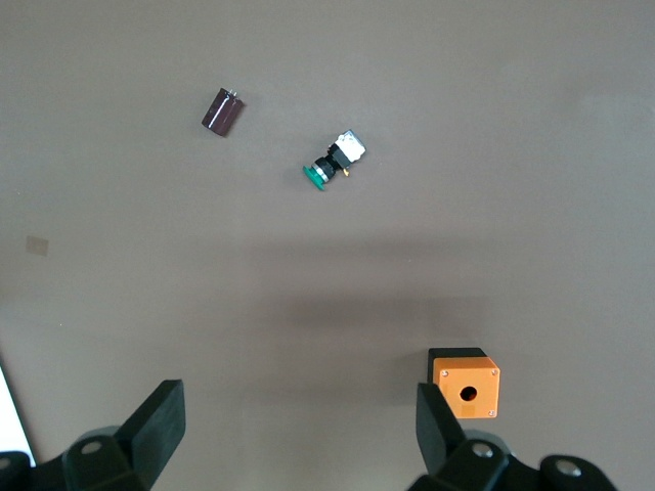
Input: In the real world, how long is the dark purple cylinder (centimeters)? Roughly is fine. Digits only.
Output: 5
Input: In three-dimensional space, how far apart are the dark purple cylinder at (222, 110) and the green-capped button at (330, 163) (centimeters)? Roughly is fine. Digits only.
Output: 15
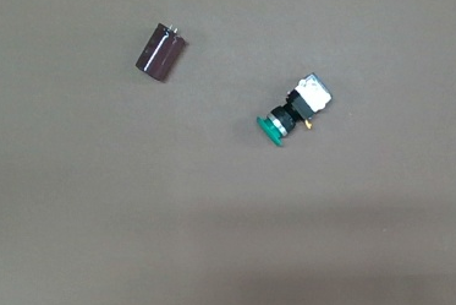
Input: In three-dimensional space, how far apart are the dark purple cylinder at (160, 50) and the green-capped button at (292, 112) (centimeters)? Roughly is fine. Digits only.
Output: 15
